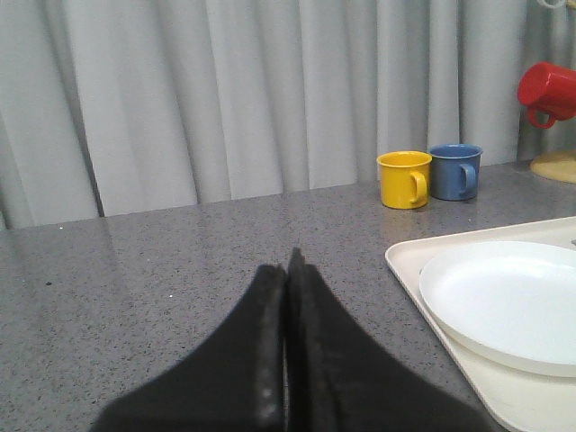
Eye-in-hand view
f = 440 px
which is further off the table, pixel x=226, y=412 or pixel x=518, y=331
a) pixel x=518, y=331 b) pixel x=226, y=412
b
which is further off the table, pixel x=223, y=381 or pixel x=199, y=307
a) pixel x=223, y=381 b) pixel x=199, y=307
a
